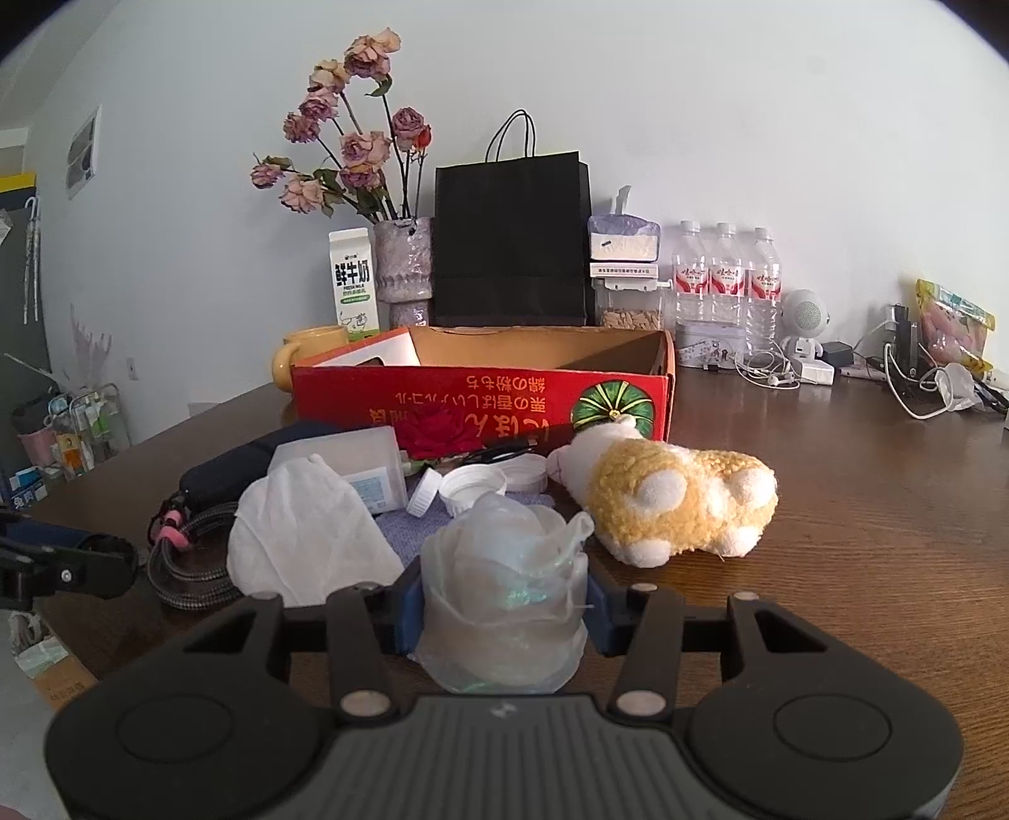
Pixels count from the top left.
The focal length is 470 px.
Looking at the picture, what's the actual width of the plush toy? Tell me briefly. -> 2.4 in, roughly.
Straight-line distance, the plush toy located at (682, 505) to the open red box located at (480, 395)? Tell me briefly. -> About 7.3 in.
